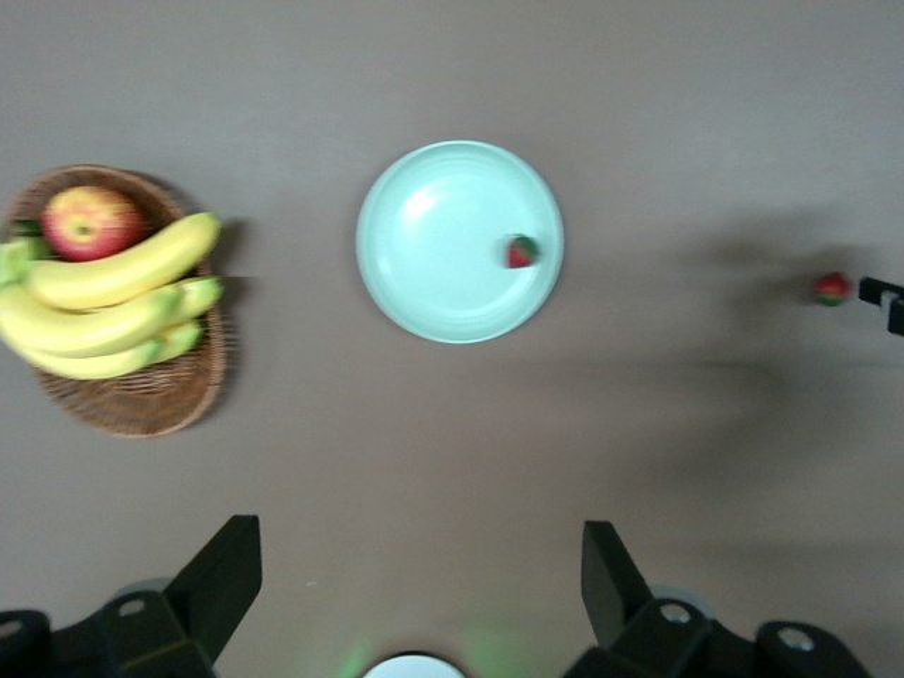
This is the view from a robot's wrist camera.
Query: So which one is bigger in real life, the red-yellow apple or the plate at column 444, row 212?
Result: plate
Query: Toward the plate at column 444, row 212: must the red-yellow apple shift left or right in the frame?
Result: right
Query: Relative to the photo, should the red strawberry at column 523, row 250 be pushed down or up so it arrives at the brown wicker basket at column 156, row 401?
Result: down
